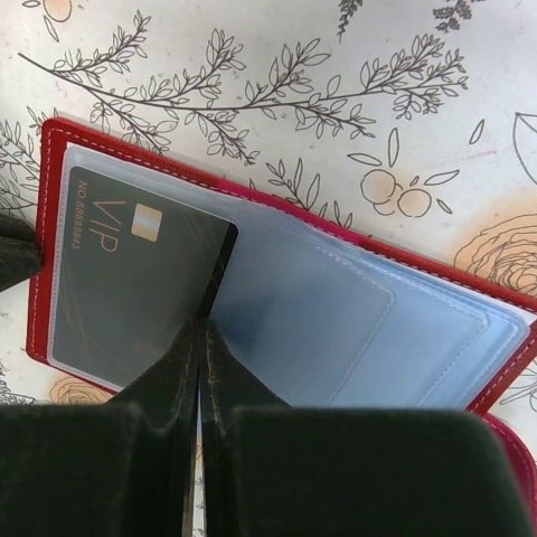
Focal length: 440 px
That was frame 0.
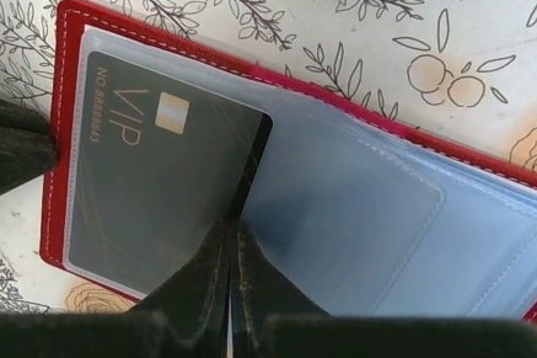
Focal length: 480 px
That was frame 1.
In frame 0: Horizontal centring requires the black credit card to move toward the right.
